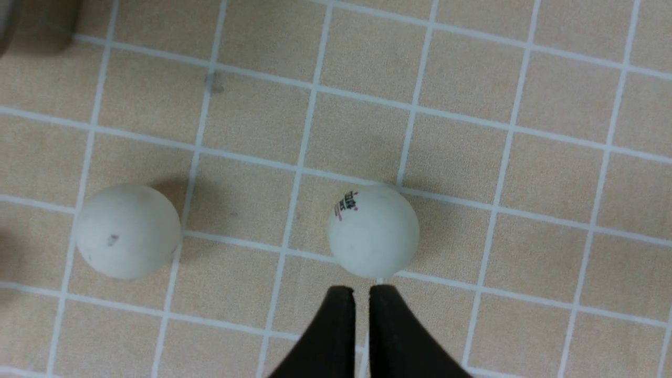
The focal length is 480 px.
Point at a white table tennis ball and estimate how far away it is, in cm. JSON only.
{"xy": [129, 231], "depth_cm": 18.4}
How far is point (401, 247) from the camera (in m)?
0.193
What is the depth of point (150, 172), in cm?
22.1
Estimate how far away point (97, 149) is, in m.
0.219
